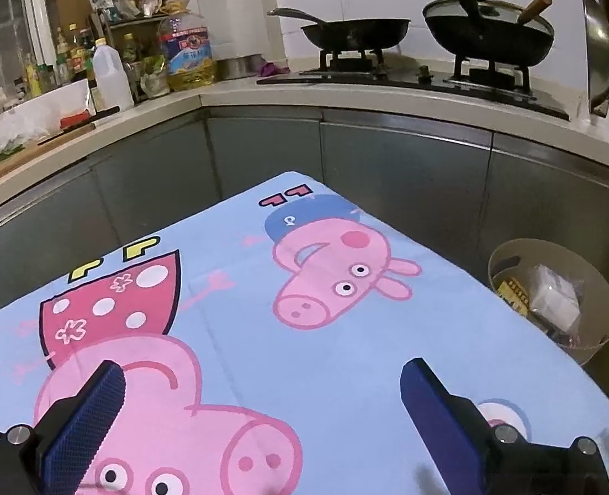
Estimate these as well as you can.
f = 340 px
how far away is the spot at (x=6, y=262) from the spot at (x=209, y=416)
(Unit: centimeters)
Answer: 64.3 cm
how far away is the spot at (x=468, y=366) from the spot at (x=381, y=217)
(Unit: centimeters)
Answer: 54.1 cm
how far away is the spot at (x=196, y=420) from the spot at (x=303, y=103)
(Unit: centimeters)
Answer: 68.0 cm
